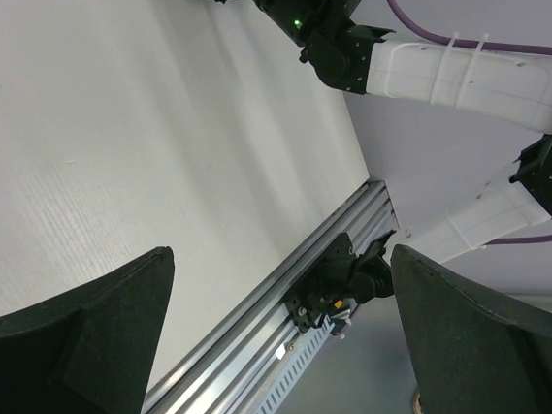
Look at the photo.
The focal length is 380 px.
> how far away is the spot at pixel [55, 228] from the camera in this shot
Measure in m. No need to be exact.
Depth: 0.34 metres.
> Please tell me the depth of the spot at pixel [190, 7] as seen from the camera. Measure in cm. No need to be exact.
Somewhere near 48 centimetres.
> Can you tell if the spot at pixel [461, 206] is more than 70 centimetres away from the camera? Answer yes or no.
no
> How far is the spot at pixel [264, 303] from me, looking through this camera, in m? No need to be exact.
It's roughly 0.52 metres from the lens.
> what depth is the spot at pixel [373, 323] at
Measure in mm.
Its depth is about 740 millimetres.
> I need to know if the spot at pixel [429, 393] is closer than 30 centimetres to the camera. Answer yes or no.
yes
